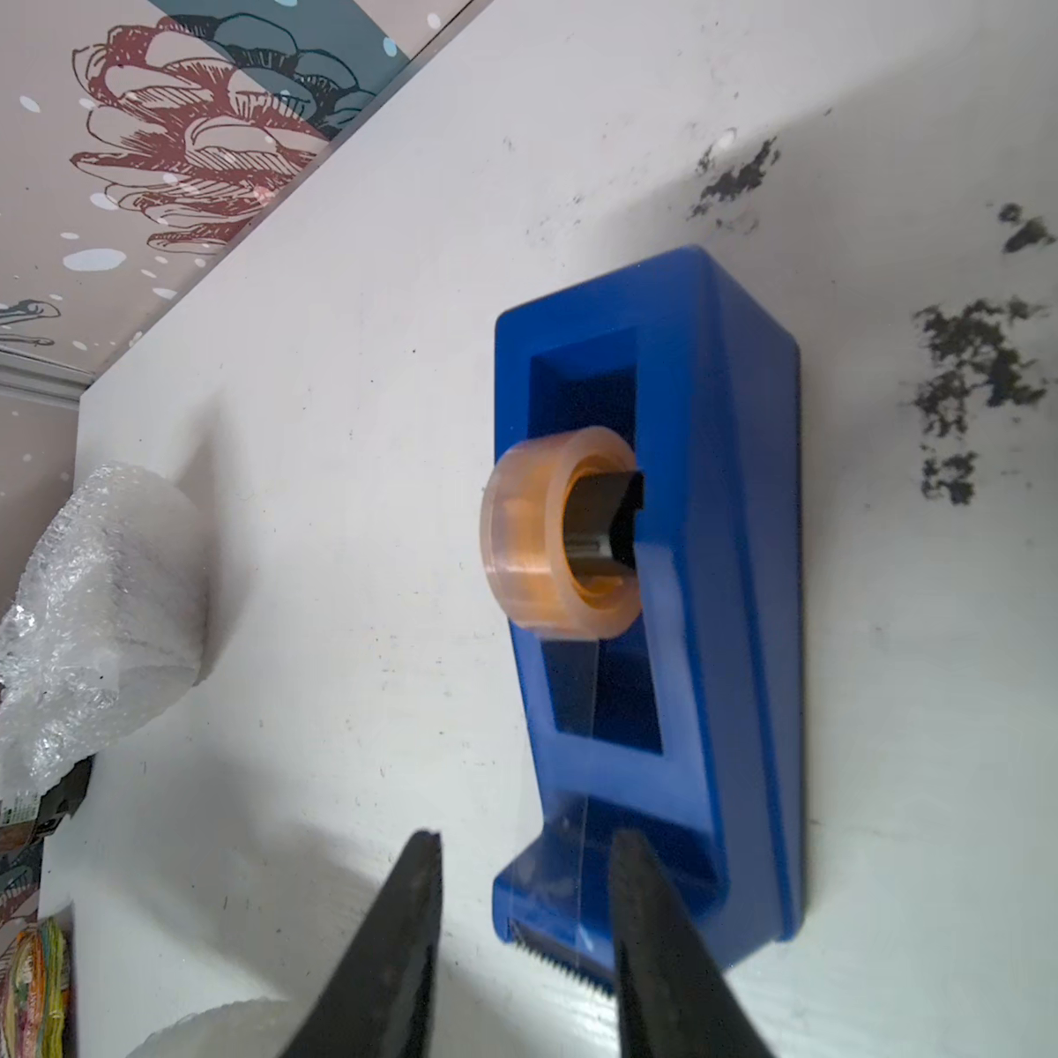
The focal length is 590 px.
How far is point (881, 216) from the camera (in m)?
0.160
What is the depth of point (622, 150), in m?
0.219
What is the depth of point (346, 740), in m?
0.294
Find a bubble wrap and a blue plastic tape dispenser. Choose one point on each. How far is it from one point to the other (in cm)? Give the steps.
Bubble wrap: pixel (90, 655), depth ≈ 32.4 cm
Blue plastic tape dispenser: pixel (643, 490), depth ≈ 12.9 cm
Difference in the image plane ≈ 27.2 cm
Depth difference = 32.4 − 12.9 = 19.5 cm
Total distance = √(difference in the image plane² + depth difference²) = √(27.2² + 19.5²) = 33.5 cm
